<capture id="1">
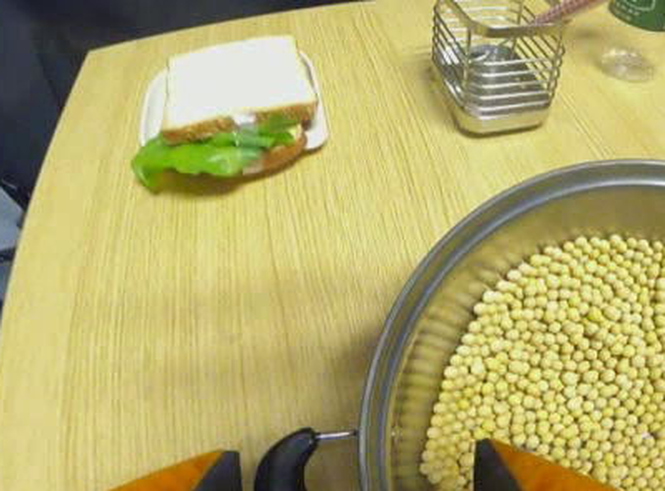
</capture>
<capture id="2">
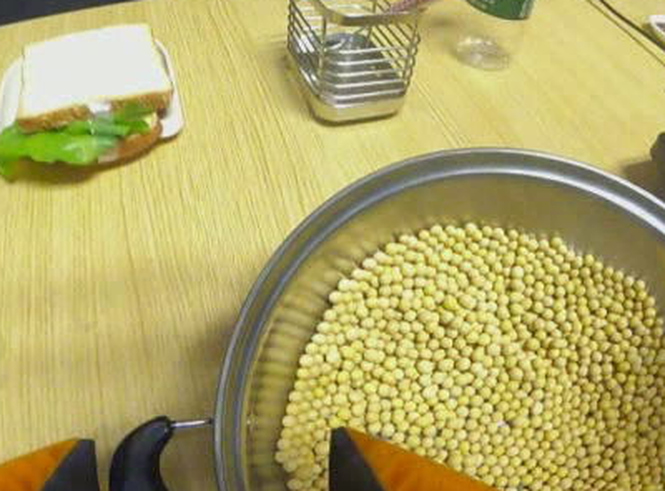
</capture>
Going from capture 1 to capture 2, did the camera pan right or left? right
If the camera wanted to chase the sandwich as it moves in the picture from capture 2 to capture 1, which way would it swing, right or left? right
